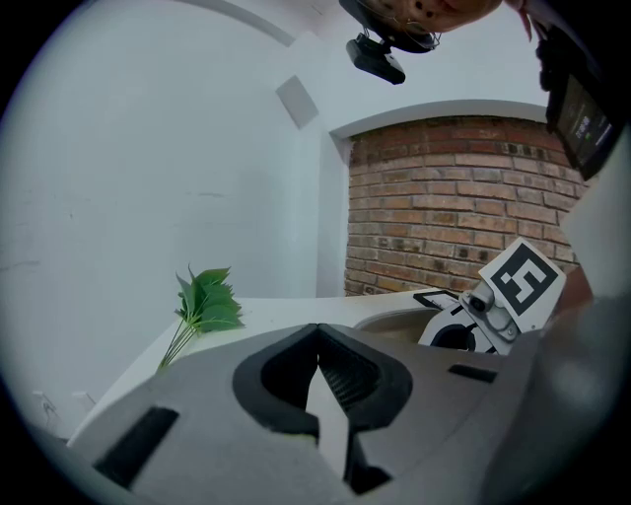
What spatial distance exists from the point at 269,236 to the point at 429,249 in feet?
2.144

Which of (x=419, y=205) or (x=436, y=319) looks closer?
(x=436, y=319)

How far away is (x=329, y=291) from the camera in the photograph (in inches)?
28.83

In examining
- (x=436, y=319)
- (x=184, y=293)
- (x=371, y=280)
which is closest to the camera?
(x=436, y=319)

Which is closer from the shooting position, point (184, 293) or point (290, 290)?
point (184, 293)

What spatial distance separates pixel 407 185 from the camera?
531 mm

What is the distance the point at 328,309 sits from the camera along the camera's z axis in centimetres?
36.3

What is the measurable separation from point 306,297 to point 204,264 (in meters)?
0.458

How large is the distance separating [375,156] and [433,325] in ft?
2.378

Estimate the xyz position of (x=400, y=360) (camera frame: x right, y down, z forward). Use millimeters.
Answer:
(38, 48, 52)

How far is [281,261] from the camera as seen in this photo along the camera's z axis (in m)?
0.673

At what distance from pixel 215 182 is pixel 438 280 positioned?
0.898 meters

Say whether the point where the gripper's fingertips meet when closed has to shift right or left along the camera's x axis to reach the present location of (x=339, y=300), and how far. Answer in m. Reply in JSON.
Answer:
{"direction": "right", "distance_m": 0.061}

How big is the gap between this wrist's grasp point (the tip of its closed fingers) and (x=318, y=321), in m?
0.227

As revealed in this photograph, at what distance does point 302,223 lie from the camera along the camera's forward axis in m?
0.669

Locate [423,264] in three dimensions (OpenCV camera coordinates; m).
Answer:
(0.433, 0.051, 0.519)

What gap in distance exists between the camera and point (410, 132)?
0.474 m

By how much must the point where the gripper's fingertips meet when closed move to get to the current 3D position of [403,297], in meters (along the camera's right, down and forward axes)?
(0.272, 0.091, 0.311)

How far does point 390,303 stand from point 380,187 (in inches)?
19.61

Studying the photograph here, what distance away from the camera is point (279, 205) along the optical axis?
628 mm

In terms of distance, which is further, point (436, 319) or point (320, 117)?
point (320, 117)

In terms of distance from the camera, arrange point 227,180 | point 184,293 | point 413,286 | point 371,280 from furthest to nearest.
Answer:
point 371,280 → point 413,286 → point 227,180 → point 184,293

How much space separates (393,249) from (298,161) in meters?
0.603

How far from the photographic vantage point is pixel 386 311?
34.9cm

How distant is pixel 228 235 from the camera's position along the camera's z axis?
49.0 cm

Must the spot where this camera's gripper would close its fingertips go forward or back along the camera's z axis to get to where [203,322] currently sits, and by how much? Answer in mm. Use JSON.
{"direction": "forward", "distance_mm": 100}

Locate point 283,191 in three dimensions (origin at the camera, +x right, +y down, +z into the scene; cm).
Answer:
(-14.4, -27.1, 63.2)
